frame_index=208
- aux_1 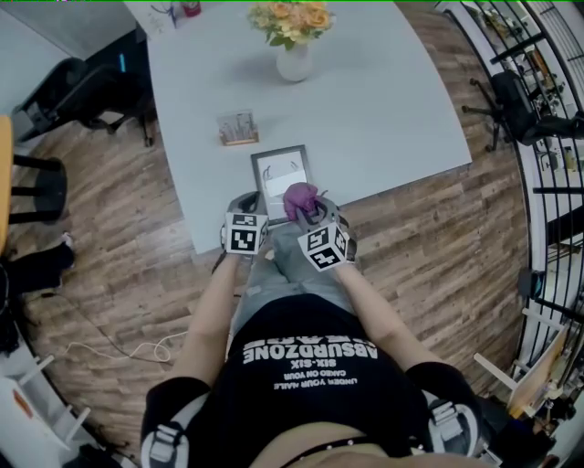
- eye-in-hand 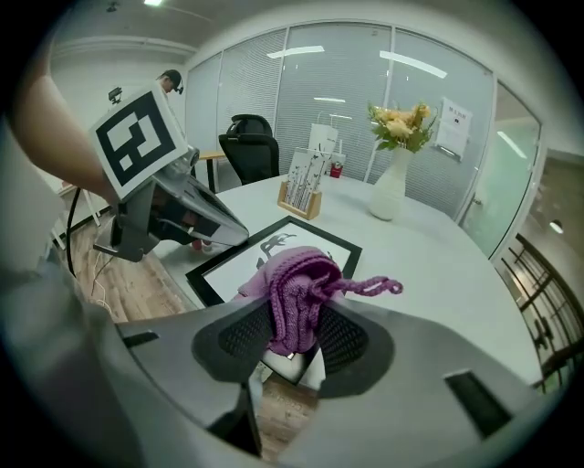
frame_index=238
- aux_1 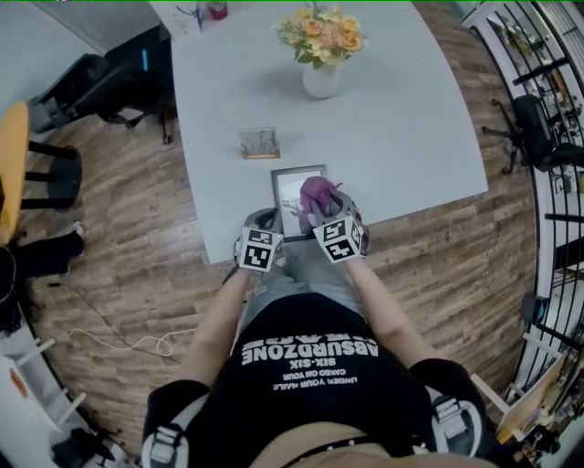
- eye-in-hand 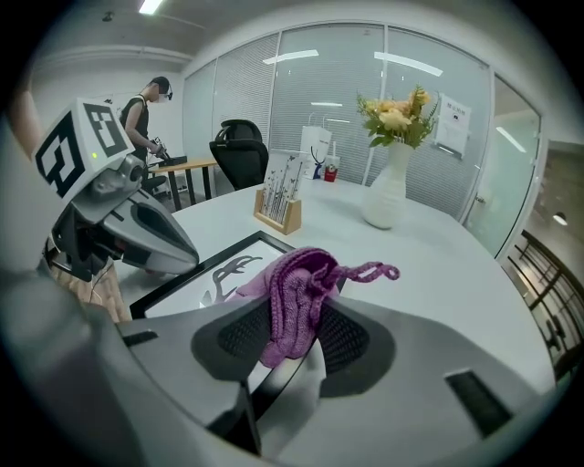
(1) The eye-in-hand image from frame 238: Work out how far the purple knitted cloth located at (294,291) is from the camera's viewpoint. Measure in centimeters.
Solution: 9.4 cm
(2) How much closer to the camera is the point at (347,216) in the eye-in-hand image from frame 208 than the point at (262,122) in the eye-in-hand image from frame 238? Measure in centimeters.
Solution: 102.8 cm
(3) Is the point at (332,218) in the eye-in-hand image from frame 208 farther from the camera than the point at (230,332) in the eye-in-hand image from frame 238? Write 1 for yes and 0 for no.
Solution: 1
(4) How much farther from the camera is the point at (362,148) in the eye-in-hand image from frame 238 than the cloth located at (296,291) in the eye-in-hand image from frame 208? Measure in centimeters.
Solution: 100.7 cm
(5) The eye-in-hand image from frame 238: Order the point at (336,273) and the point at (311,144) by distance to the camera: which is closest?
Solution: the point at (336,273)
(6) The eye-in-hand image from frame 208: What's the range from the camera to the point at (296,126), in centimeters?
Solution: 131.4 cm
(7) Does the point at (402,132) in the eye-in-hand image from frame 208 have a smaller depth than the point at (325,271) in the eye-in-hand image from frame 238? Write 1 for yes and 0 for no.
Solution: 0
